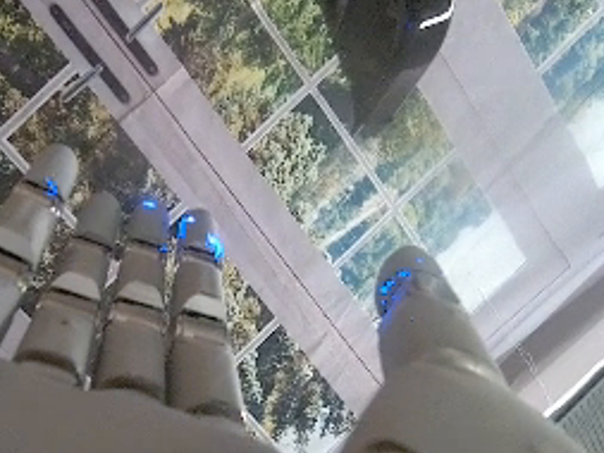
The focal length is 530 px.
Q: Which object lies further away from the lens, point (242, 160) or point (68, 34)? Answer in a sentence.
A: Point (242, 160) is deeper.
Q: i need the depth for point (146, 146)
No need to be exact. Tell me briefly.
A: 25 inches, roughly.
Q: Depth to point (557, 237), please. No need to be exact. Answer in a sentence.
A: Its depth is about 34 inches.
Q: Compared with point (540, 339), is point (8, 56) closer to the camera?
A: yes
